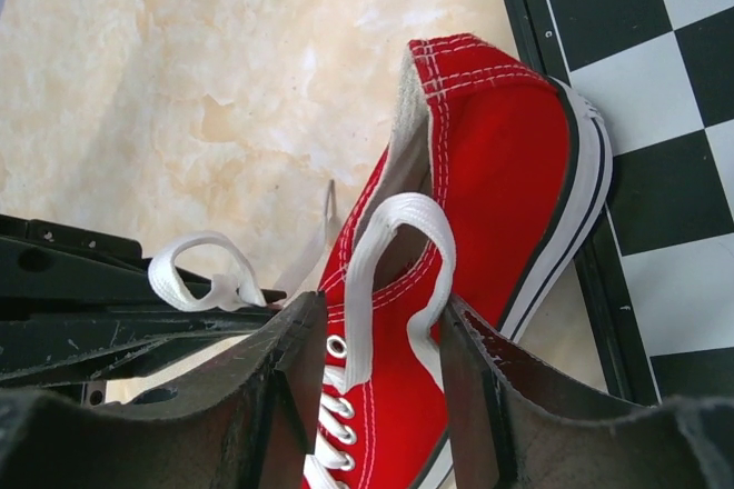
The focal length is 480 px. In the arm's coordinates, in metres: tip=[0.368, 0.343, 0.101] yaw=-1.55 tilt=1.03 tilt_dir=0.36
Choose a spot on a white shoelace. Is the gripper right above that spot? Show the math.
White shoelace: at (413, 209)
Where the gripper would land: (378, 300)
Gap right in the image ≈ 0.019 m
Gap up in the image ≈ 0.026 m
Image right, in the arm's axes = (cos(yaw), sin(yaw)) = (cos(-1.55), sin(-1.55)) = (0.021, -1.000)
Image up, in the arm's axes = (-sin(yaw), cos(yaw)) = (1.000, 0.021)
Move = gap right * image right + gap up * image up = 0.019 * (0.021, -1.000) + 0.026 * (1.000, 0.021) = (0.026, -0.018) m
Target = tip + move = (0.368, 0.343) + (0.026, -0.018) = (0.394, 0.325) m
Length of the move = sqrt(0.026^2 + (-0.018)^2) = 0.032 m
Lined up (within 0.02 m)? 0.032 >= 0.02, so no
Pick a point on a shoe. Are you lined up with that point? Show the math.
Shoe: at (497, 148)
Where the gripper would land: (378, 300)
Gap right in the image ≈ 0.036 m
Gap up in the image ≈ 0.045 m
Image right, in the arm's axes = (cos(yaw), sin(yaw)) = (cos(-1.55), sin(-1.55)) = (0.021, -1.000)
Image up, in the arm's axes = (-sin(yaw), cos(yaw)) = (1.000, 0.021)
Move = gap right * image right + gap up * image up = 0.036 * (0.021, -1.000) + 0.045 * (1.000, 0.021) = (0.046, -0.035) m
Target = tip + move = (0.368, 0.343) + (0.046, -0.035) = (0.414, 0.308) m
Length of the move = sqrt(0.046^2 + (-0.035)^2) = 0.058 m
Lined up (within 0.02 m)? 0.058 >= 0.02, so no
